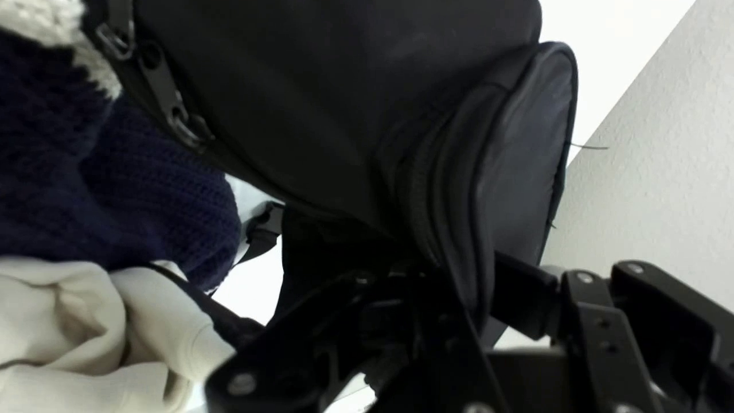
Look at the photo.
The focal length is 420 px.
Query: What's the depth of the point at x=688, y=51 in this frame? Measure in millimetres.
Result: 666 mm
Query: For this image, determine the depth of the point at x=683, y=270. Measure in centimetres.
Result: 78.6 cm
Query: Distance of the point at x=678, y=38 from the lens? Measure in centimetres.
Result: 66.5 cm
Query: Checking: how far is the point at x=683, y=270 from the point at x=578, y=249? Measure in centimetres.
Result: 18.6 cm
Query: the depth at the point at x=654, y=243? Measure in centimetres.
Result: 80.5 cm
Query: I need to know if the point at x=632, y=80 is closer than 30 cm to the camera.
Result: no
